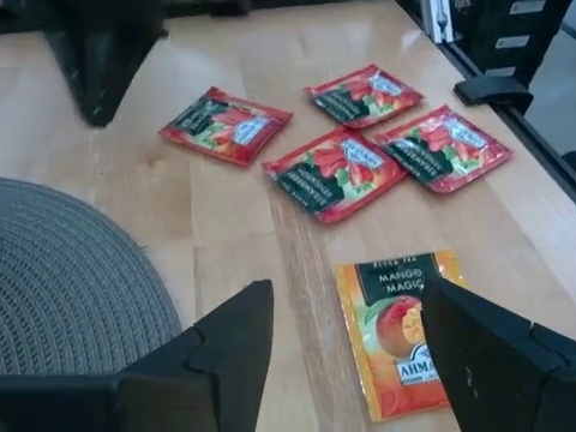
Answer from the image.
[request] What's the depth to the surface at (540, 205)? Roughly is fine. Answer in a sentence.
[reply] The surface at (540, 205) sits 227 mm from the camera.
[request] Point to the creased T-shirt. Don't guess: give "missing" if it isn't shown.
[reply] missing
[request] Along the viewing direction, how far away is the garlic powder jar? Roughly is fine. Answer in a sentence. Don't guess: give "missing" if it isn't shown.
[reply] missing
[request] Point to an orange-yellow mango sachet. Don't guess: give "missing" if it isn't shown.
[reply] (397, 330)
